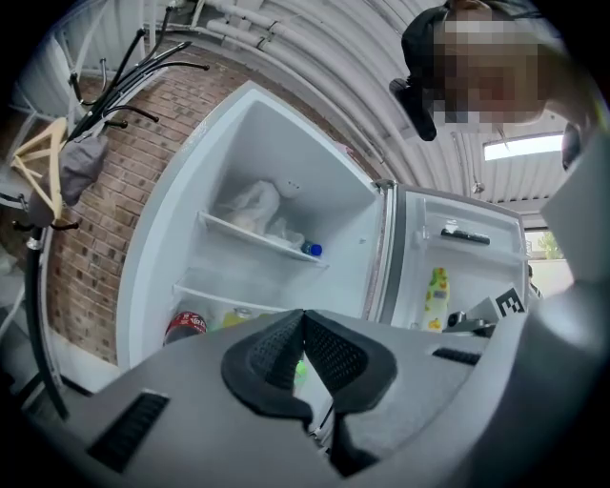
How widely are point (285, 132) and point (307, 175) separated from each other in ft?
0.460

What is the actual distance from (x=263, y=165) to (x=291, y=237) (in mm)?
244

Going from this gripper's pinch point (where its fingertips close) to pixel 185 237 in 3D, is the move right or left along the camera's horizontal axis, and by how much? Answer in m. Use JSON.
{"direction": "left", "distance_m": 0.255}

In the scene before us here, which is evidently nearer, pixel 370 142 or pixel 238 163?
pixel 238 163

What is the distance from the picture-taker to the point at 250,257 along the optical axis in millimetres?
605

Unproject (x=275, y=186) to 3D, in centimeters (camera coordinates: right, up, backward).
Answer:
(-9.8, 19.1, -46.4)

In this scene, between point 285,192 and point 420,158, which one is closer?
point 285,192

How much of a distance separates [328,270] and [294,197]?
289 mm

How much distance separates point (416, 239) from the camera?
0.290 m

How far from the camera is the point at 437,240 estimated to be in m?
0.258

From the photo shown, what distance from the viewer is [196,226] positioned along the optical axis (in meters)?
0.314

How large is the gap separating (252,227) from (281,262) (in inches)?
11.37

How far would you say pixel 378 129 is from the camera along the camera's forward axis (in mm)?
1096

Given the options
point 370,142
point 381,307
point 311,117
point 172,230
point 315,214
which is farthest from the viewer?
point 370,142

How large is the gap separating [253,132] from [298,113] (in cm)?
11.2

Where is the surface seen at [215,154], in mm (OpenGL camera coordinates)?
(-153, 151, -202)

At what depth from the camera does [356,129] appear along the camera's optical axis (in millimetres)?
1048

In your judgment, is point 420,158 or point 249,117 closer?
point 249,117

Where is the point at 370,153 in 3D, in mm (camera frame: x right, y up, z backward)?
(685, 931, -1293)

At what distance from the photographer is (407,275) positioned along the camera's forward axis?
28.5cm

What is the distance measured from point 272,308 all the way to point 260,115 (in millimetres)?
465

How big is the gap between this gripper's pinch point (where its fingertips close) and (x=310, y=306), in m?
0.415

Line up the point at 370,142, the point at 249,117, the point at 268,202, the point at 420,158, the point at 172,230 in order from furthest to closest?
the point at 420,158 > the point at 370,142 > the point at 268,202 > the point at 249,117 > the point at 172,230

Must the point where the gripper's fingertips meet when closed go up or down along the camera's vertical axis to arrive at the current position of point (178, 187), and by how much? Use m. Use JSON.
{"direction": "up", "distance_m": 0.125}

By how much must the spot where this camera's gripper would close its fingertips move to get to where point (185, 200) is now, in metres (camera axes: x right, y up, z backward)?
(-0.181, 0.115, -0.060)

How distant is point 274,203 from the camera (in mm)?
463

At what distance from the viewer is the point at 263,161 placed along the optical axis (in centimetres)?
36.7
